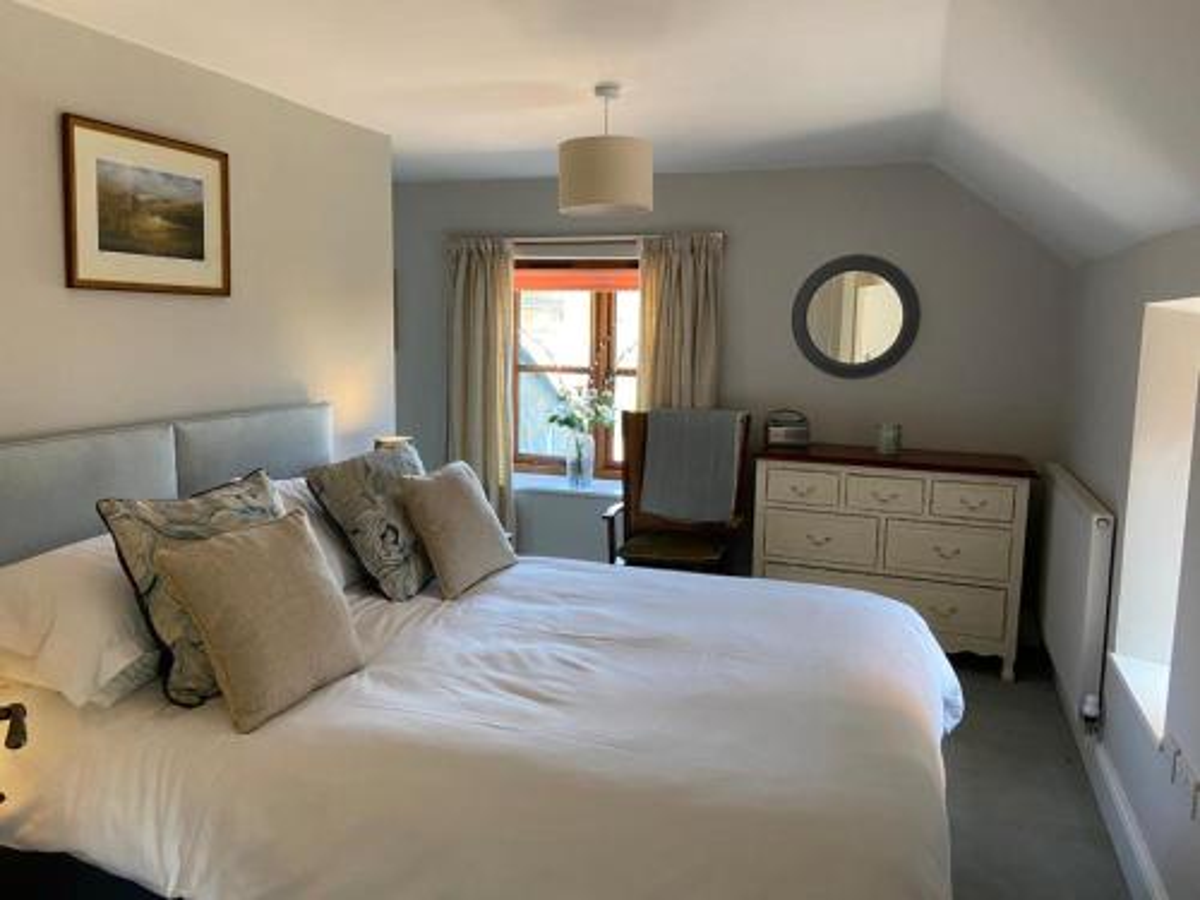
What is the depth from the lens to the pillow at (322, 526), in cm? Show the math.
Edge pixels: (282, 478), (356, 589)
Actual size across the line of sight ~ 41.2 cm
Size in pixels = sqrt((356 - 282)**2 + (589 - 478)**2) = 133 px
Focal length ~ 920 px
Depth = focal length * actual size / size in pixels = 920 * 41.2 / 133 = 285.0 cm
